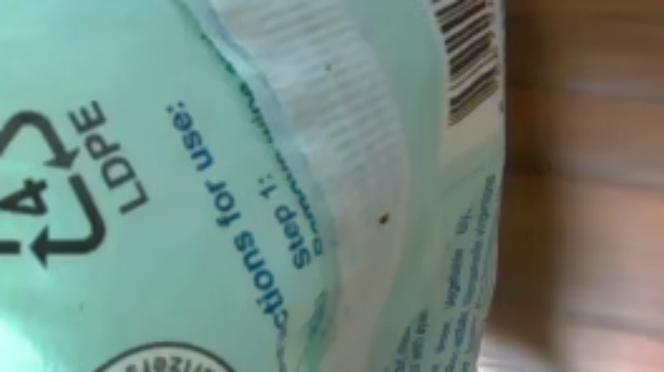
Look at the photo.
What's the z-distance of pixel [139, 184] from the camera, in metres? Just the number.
0.063
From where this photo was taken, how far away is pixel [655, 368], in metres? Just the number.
0.146
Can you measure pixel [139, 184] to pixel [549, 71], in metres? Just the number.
0.093
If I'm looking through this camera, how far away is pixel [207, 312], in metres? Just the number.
0.063
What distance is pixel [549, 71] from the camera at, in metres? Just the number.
0.139
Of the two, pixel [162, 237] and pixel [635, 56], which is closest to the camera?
pixel [162, 237]
